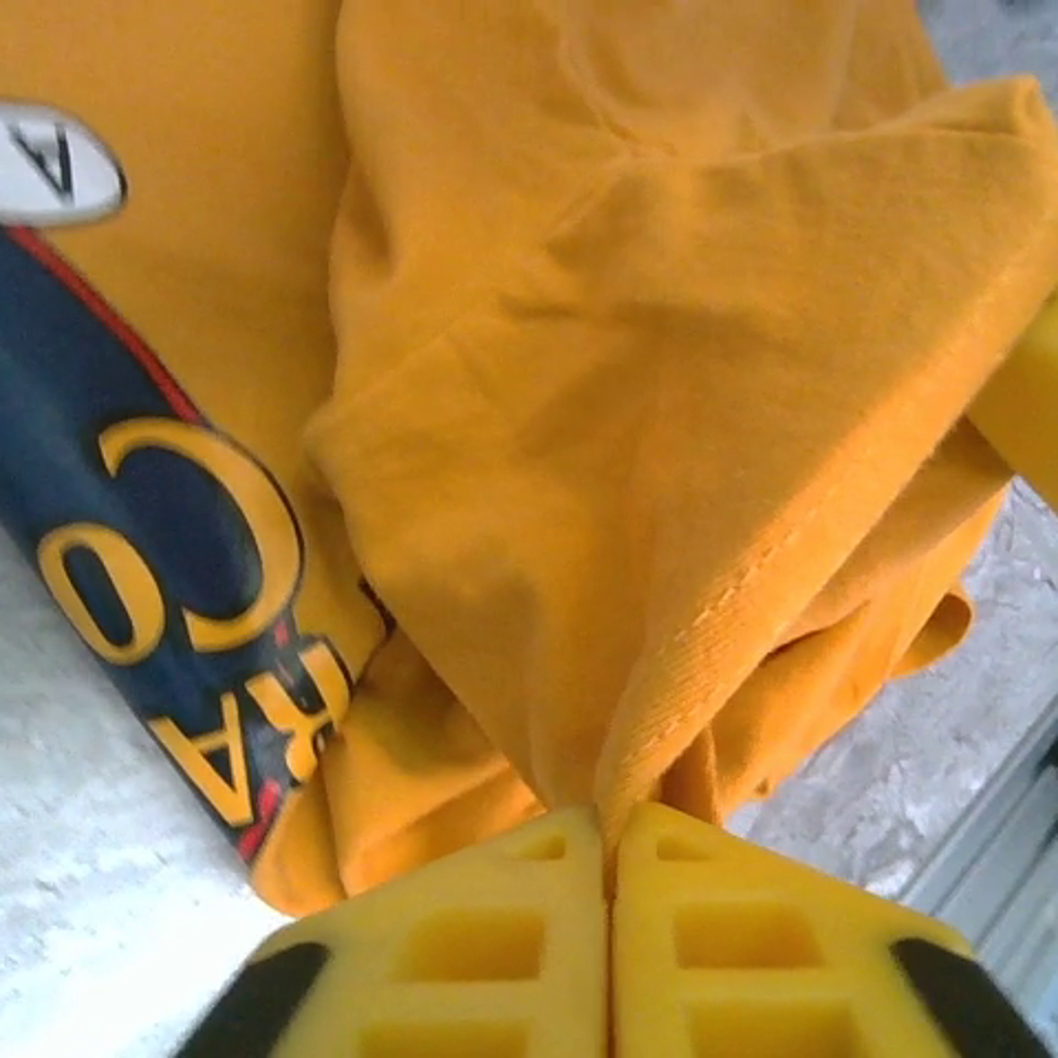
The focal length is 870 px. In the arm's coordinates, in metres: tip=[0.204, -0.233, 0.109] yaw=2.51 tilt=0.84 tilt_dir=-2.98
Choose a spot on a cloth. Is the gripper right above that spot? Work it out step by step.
Cloth: at (569, 413)
Spot straight below the gripper: (332, 764)
Error right in the picture ~ 0.014 m
Error up in the picture ~ 0.056 m
Picture right, in the arm's axes = (cos(yaw), sin(yaw)) = (cos(2.51), sin(2.51)) = (-0.807, 0.590)
Picture up, in the arm's axes = (-sin(yaw), cos(yaw)) = (-0.590, -0.807)
Move = error right * picture right + error up * picture up = 0.014 * (-0.807, 0.590) + 0.056 * (-0.590, -0.807) = (-0.044, -0.037) m
New position = tip + move = (0.204, -0.233) + (-0.044, -0.037) = (0.160, -0.270) m
Distance to move = sqrt((-0.044)**2 + (-0.037)**2) = 0.057 m
Lined up (within 0.02 m)? 0.057 >= 0.02, so no
